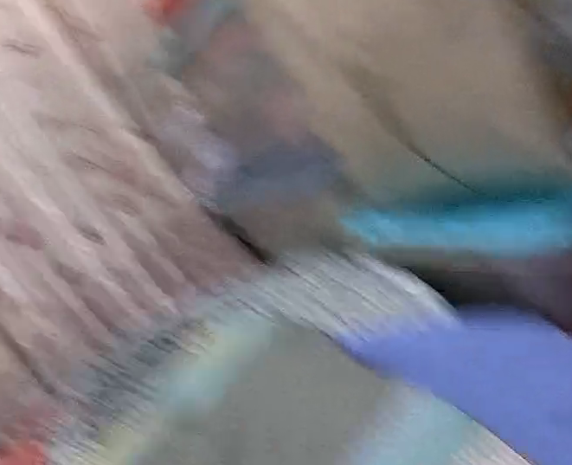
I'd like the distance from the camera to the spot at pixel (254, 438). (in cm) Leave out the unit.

47.2

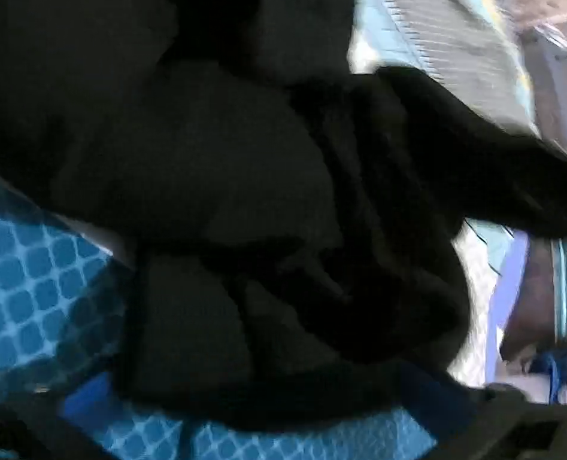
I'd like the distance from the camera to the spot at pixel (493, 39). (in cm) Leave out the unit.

61.5

